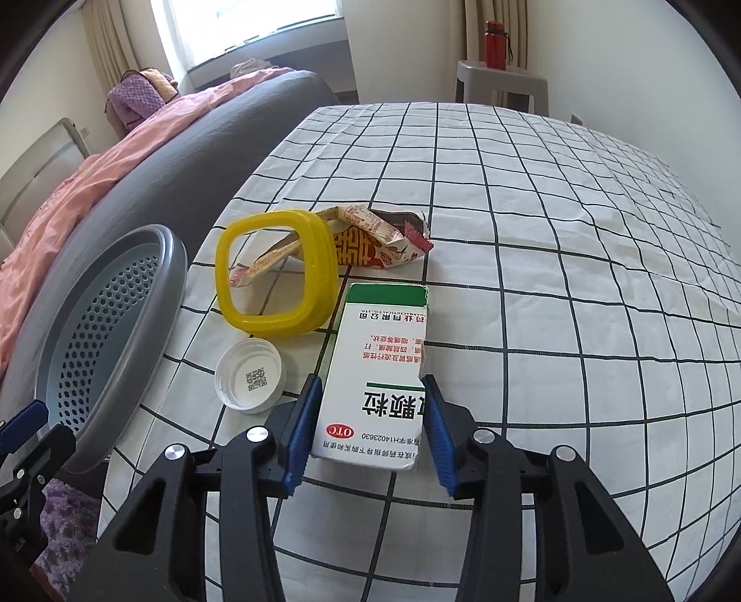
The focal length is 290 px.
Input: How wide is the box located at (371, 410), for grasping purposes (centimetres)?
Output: about 3.5 centimetres
